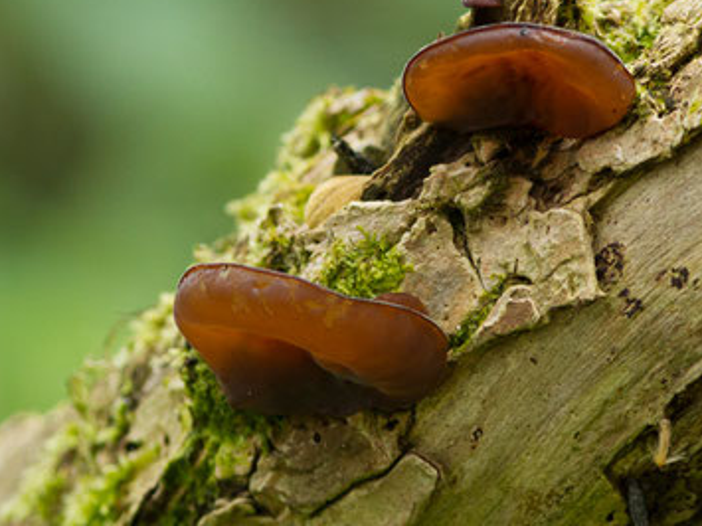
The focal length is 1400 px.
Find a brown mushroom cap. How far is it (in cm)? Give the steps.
Position in the image: (307, 343)
Opposite edges: (173, 313), (443, 372)
Span in pixels = √((443 − 173)² + (372 − 313)²) = 276 px
Actual span ≈ 3.4 cm
Depth = focal length × actual span ÷ span in pixels = 1400 × 3.4 ÷ 276 = 17.2 cm
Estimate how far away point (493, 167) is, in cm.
18.2
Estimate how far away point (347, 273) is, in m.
0.182
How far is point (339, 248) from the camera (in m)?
0.184
